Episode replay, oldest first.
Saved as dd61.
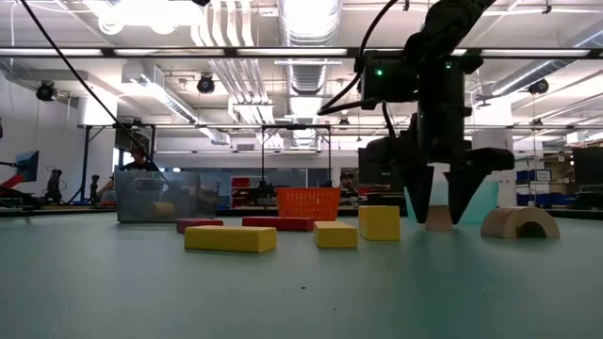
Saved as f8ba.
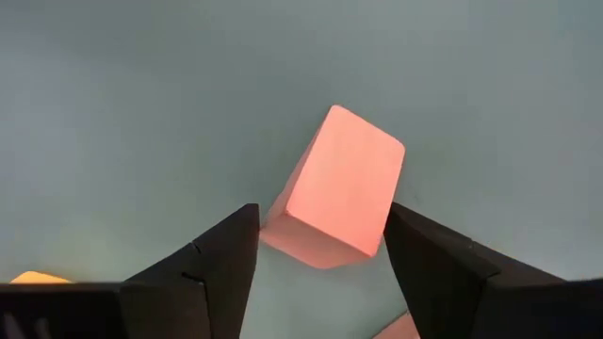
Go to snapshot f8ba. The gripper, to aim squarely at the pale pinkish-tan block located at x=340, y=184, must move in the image up.
